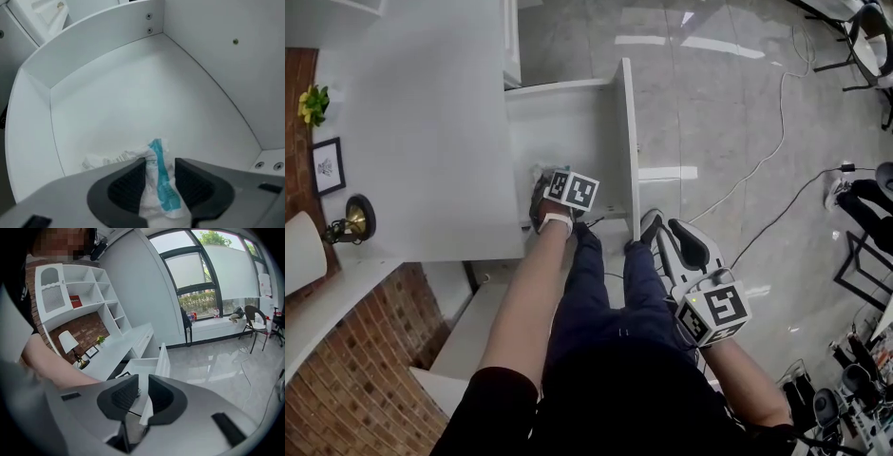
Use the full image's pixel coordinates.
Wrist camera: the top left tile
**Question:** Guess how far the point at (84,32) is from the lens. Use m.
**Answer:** about 0.152 metres

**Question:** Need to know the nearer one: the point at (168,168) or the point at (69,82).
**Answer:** the point at (168,168)

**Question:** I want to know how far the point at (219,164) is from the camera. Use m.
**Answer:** about 0.113 metres

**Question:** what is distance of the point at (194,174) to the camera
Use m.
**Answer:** about 0.057 metres

